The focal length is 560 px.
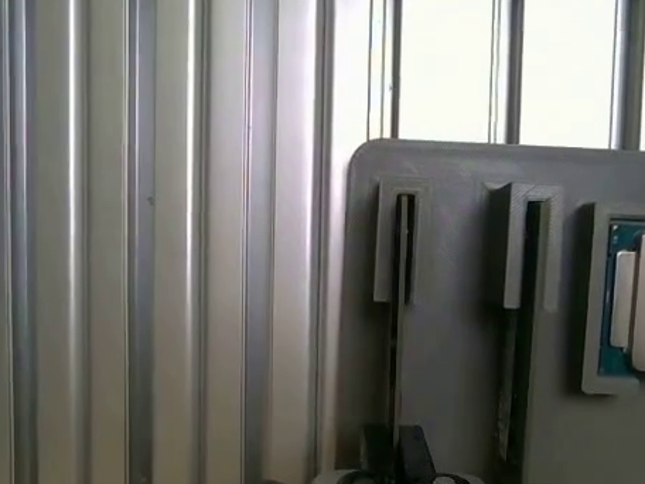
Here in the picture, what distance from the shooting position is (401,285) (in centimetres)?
15.3

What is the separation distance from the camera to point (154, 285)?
188 mm

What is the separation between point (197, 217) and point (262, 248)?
0.024 metres

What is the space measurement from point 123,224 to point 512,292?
0.127m

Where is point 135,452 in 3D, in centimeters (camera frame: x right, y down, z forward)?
(-6.4, 7.2, 18.7)

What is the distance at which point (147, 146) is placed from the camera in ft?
0.627

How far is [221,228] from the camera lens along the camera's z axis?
0.615ft

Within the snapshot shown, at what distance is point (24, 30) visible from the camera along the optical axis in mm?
196

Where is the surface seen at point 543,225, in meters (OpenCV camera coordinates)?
(0.060, -0.004, 0.149)

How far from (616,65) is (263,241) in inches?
5.10

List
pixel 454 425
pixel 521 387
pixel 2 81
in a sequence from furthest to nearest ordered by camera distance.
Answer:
pixel 2 81, pixel 454 425, pixel 521 387

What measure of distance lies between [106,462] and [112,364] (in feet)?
0.111

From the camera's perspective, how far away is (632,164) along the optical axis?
173 mm

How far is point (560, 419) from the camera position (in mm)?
171

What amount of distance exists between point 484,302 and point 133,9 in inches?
5.93

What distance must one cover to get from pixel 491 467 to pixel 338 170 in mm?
108

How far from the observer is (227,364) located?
0.185 meters

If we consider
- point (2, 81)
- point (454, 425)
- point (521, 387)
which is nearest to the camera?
point (521, 387)

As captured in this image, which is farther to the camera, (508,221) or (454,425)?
(454,425)

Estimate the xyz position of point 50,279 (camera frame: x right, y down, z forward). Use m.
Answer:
(-0.092, 0.013, 0.190)

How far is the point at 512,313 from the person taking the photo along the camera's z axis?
0.531 ft

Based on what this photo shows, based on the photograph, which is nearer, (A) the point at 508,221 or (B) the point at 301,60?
(A) the point at 508,221
